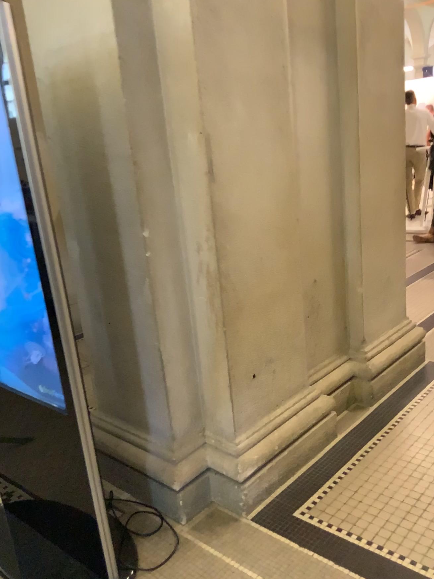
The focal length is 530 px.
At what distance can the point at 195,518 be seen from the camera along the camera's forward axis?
6.89 feet

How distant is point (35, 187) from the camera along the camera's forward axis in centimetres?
145

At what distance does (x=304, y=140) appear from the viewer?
2424 mm

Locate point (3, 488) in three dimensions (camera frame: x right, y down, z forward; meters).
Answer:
(-1.00, 0.93, 2.45)

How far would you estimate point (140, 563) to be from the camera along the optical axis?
6.18 ft

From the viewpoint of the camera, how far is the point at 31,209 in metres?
1.48

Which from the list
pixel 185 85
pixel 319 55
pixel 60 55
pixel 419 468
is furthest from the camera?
pixel 319 55

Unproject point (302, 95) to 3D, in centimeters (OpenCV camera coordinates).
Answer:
(38, -87, 237)

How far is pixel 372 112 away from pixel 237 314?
4.54 ft

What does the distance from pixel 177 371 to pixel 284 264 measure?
2.13ft

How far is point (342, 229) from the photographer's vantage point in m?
2.77

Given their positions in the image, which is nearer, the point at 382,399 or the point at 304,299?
the point at 304,299

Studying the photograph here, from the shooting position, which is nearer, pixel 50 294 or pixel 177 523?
pixel 50 294

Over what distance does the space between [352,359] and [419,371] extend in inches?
22.8

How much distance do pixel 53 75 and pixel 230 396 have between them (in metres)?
1.41

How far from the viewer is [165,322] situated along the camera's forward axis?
2.03 m

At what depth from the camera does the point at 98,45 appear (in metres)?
1.80

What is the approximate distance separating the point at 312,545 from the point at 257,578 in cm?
24

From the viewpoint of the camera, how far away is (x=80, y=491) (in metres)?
2.36

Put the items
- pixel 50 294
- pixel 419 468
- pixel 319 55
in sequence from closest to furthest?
pixel 50 294 → pixel 419 468 → pixel 319 55

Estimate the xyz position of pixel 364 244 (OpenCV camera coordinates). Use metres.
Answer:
(0.79, -0.24, 2.81)

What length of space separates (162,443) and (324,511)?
0.69 metres
